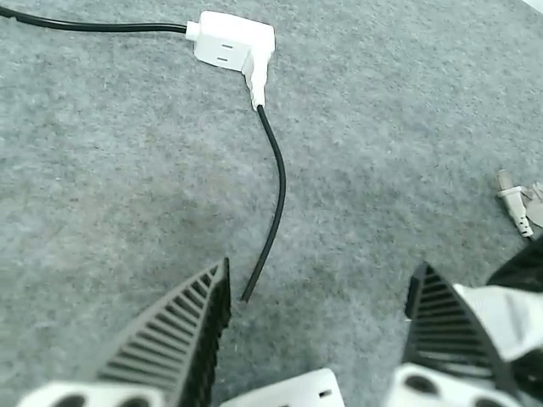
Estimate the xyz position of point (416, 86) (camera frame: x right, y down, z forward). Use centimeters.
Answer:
(13.3, -10.7, 34.9)

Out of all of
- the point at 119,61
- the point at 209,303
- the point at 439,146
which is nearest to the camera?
the point at 209,303

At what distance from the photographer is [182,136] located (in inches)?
8.62

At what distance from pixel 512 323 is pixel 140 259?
143 millimetres

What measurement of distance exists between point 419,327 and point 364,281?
128 mm

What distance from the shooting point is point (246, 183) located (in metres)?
0.219

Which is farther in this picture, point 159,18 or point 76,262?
point 159,18

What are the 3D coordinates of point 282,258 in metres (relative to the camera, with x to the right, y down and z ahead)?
(0.007, 0.029, 0.203)

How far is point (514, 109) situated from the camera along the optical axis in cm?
40.4

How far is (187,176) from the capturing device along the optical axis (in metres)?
0.206

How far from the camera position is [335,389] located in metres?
0.157

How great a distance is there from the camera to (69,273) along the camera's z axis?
0.160 m

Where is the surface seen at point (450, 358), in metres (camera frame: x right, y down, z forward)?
(0.038, 0.032, 0.080)

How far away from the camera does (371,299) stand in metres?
0.211

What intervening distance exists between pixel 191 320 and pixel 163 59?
0.201 m

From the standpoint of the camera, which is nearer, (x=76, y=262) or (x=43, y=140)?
(x=76, y=262)

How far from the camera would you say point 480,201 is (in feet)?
0.967

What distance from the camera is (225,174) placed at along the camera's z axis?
21.7 centimetres

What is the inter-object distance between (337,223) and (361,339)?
6.7cm

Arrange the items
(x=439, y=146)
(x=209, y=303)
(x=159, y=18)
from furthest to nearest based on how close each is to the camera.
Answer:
(x=439, y=146), (x=159, y=18), (x=209, y=303)

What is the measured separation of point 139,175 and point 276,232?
77 mm

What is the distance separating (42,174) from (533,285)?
7.68 inches

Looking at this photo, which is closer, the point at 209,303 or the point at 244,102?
the point at 209,303
